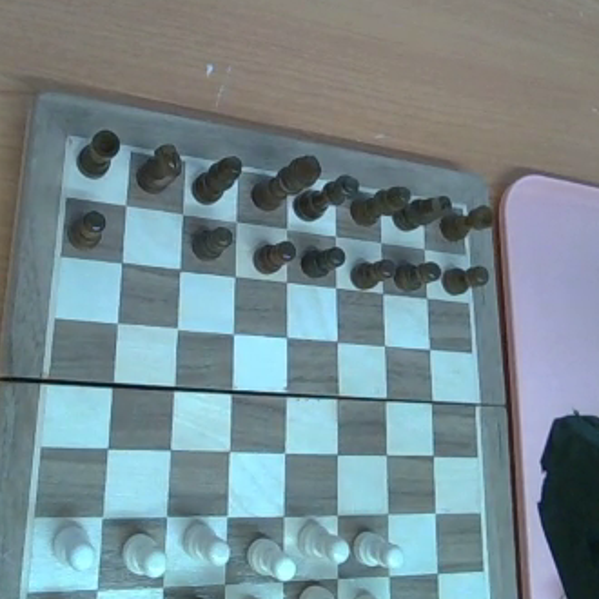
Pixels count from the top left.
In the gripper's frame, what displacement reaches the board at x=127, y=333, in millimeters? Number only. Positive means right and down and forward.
-43, 130, 215
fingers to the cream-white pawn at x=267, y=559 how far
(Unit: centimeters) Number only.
27.6
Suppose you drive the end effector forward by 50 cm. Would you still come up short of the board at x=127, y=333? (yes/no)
no
